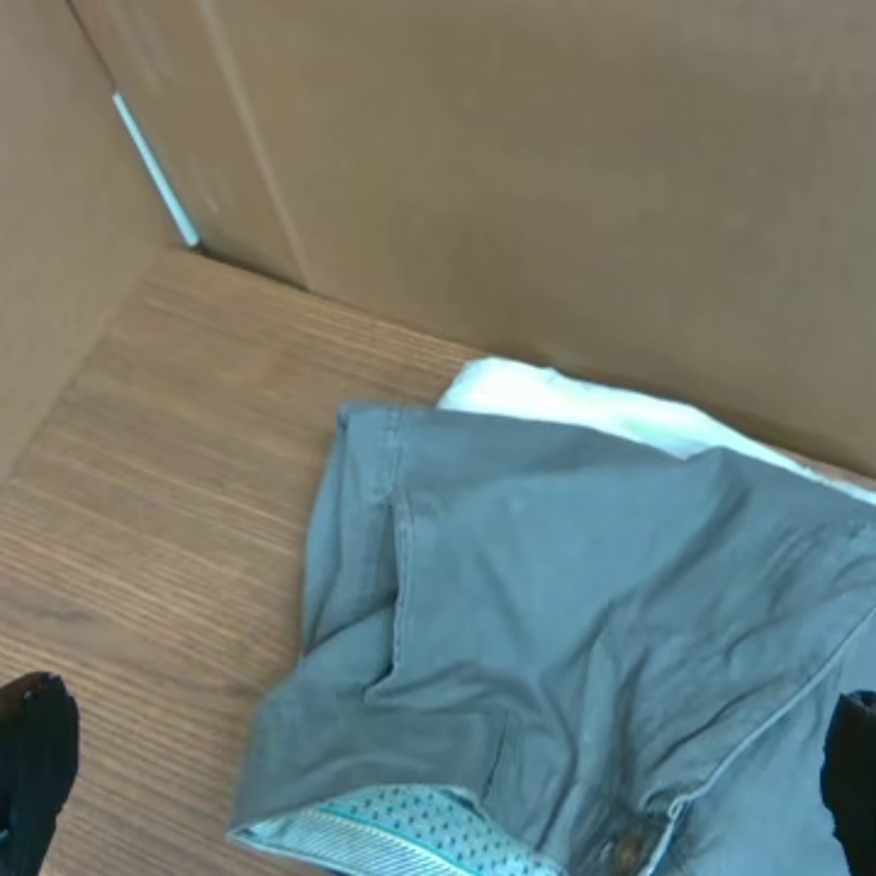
<question>gap between jaw tips and the shorts at column 611, row 636 (millimeters)?</question>
<answer>about 291 mm</answer>
<question>What's the lateral misalignment of the cream garment at column 624, row 412 relative to the jaws (millimeters)?</question>
<answer>right: 94 mm</answer>
